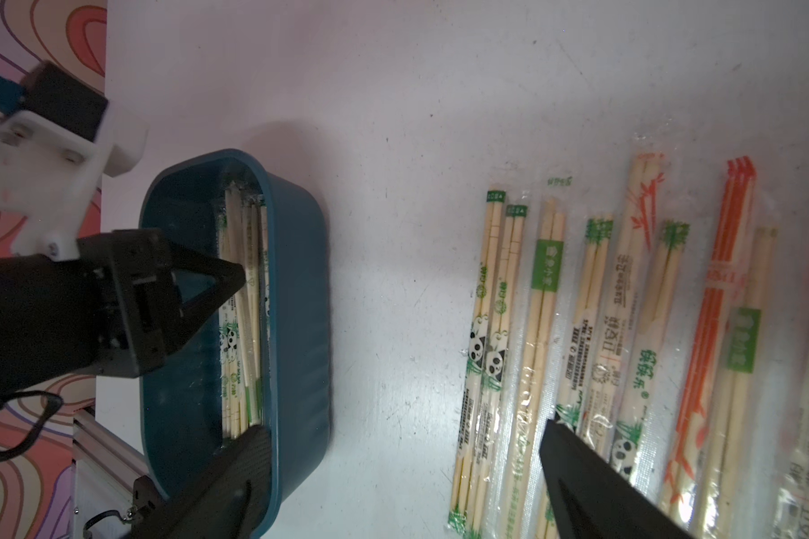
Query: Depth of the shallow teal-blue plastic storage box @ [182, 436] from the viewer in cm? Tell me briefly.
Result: Approximately 27.5 cm.
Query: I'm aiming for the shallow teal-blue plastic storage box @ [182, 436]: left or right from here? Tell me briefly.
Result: left
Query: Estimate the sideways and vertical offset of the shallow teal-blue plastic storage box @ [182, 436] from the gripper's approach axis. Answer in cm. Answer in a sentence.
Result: You'd move 21.1 cm to the left and 16.3 cm down.
